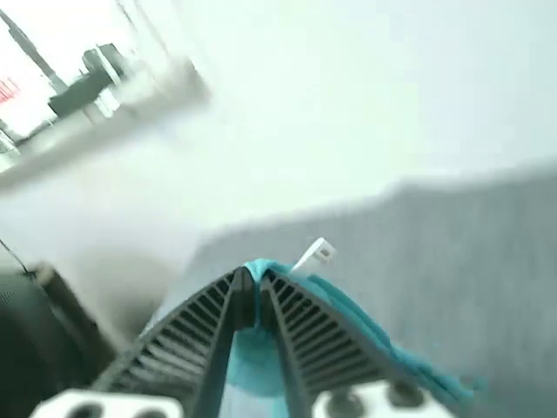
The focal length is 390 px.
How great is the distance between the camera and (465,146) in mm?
543

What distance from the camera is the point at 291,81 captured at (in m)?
0.549

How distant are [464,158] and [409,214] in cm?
10.9

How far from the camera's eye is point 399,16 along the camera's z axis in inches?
18.47

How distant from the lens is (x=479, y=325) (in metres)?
0.392

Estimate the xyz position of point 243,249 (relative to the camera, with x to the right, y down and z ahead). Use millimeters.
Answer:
(-58, 68, 675)

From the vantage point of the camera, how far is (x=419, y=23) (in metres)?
0.467

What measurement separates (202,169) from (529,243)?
493 mm

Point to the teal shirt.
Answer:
(256, 364)

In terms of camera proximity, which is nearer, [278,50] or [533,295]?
[533,295]

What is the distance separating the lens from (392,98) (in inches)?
20.86

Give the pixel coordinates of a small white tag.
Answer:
[315,255]

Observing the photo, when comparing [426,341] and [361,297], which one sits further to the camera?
[361,297]

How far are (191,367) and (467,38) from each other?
1.666 ft

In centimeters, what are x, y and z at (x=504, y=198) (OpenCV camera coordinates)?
(31.3, -1.5, 54.4)

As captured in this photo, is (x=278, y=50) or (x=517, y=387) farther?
(x=278, y=50)

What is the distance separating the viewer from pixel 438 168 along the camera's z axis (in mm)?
574

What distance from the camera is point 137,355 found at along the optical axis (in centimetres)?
8.8

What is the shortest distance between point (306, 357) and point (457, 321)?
0.370m
